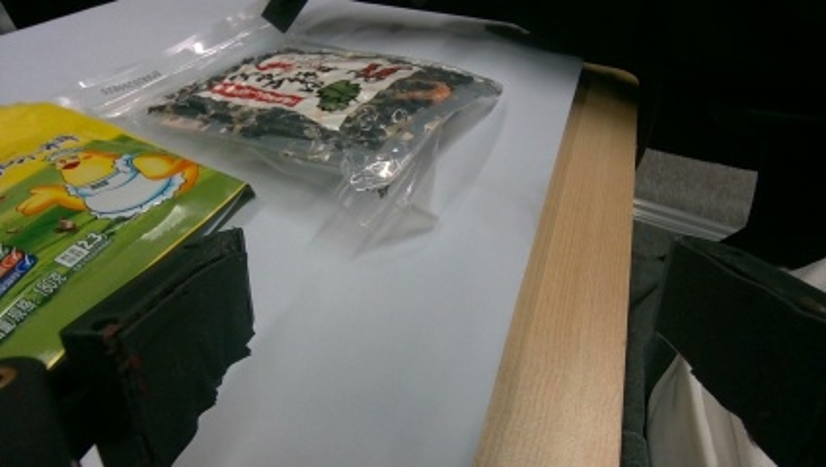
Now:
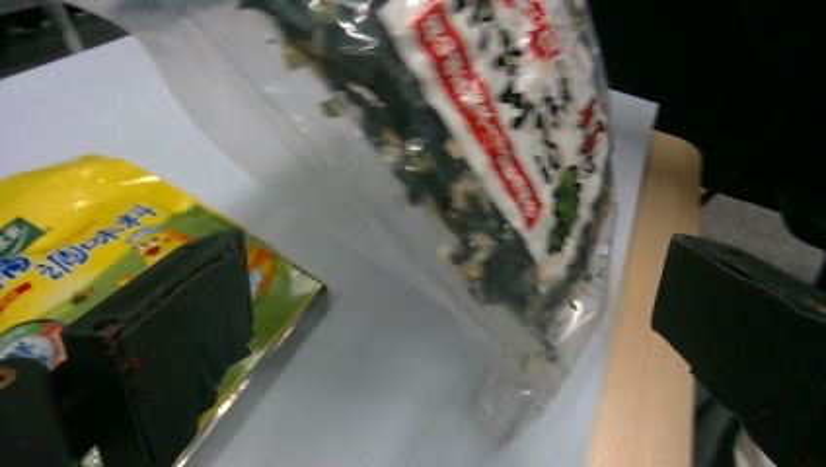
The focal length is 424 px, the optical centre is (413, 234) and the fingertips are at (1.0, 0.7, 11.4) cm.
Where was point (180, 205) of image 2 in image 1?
[106, 135]
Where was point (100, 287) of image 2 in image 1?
[13, 195]
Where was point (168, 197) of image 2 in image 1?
[94, 130]
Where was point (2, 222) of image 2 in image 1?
out of view
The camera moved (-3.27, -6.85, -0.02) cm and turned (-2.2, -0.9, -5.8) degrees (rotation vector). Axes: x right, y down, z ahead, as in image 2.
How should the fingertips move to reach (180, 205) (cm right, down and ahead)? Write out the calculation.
Same point in image 1: (106, 135)
Lens distortion: small
With the camera's turn undone = (106, 135) rotated by (2.2, 0.9, 5.8) degrees = (125, 89)
Shift in y = 89 - 205 = -116 px
Pixels from centre = 89 - 234 = -145 px
Depth = (focal length × move down - pixels from centre × move ahead) / shift = (424 × (-6.85) - (-145) × (-0.02)) / (-116) = (-2904.4 - 2.9) / (-116) = -2907.3 / (-116) = 25.1 cm
Right of the camera = (x - centre x) × depth / focal length = (180 - 413) × 25.1 / 424 = -13.8 cm
Down from the camera = (y - centre y) × depth / focal length = (205 - 234) × 25.1 / 424 = -1.7 cm
From the fingertips = (right, down, depth) - fingertips = (-13.8, -1.7, 25.1) - (1.0, 0.7, 11.4) = (-14.8, -2.4, 13.7) cm
If I closed now, would that point be between the fingertips? no
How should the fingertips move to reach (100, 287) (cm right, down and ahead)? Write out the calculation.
Same point in image 1: (13, 195)
Lens distortion: small
With the camera's turn undone = (13, 195) rotated by (2.2, 0.9, 5.8) degrees = (30, 140)
Shift in y = 140 - 287 = -147 px
Pixels from centre = 140 - 234 = -94 px
Depth = (focal length × move down - pixels from centre × move ahead) / shift = (424 × (-6.85) - (-94) × (-0.02)) / (-147) = (-2904.4 - 1.88) / (-147) = -2906.28 / (-147) = 19.8 cm
Right of the camera ≈ -14.8 cm
Down from the camera ≈ 2.5 cm
From the fingertips = (right, down, depth) - fingertips = (-14.8, 2.5, 19.8) - (1.0, 0.7, 11.4) = (-15.8, 1.8, 8.4) cm
If I closed now, would that point be between the fingertips? no
